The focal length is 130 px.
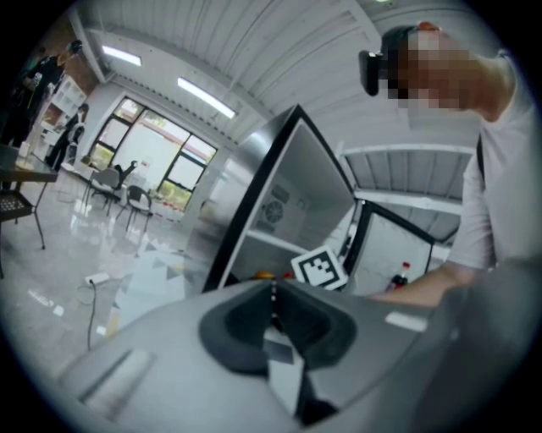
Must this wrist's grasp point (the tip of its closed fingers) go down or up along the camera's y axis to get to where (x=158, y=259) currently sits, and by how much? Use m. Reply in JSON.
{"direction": "down", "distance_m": 0.085}

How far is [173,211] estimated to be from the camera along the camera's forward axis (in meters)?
2.586

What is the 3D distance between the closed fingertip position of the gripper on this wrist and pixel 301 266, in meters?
0.091

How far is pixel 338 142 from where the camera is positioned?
1862 millimetres

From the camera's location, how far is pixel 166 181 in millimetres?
2760

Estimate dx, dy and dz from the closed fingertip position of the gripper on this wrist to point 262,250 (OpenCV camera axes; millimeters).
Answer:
(-41, 74, 349)

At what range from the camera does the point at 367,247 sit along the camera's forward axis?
38.0 cm

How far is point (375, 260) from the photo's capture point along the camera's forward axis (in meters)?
0.363

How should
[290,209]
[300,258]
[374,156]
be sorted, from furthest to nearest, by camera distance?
[374,156] → [290,209] → [300,258]

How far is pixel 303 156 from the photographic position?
12.41 inches

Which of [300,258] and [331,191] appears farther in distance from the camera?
[331,191]

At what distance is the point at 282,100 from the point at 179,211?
3.223 metres

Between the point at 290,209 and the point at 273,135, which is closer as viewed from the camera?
the point at 273,135

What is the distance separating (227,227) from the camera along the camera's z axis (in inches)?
6.86

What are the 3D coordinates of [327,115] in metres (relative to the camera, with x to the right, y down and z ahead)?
(0.835, -1.525, 1.536)

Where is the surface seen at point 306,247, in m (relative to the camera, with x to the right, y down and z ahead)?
(0.144, 0.128, 0.504)

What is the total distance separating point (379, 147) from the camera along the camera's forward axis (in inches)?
27.50

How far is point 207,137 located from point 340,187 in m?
3.959

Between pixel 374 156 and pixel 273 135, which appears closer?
pixel 273 135

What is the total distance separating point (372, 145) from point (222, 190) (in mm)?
2233

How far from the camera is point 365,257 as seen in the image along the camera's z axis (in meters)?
0.374

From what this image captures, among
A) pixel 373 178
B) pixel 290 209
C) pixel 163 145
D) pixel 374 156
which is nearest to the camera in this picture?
pixel 290 209

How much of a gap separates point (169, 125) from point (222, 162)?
188.3 cm

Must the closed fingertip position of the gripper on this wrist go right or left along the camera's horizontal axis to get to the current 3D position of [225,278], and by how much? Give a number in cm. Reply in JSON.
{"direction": "left", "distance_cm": 7.9}

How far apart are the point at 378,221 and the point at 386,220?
0.039 meters

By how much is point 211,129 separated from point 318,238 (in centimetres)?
394.2

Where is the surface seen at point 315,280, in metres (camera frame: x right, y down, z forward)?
(0.065, 0.096, 0.174)
